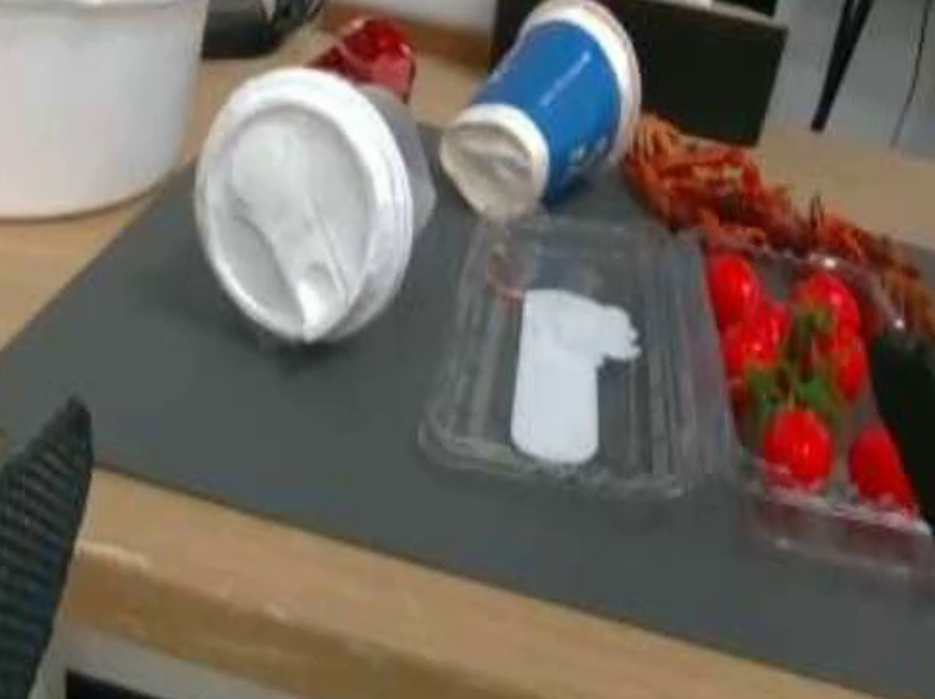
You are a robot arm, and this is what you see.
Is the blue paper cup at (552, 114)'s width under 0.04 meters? no
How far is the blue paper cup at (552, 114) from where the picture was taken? Looks like 53.8 centimeters.
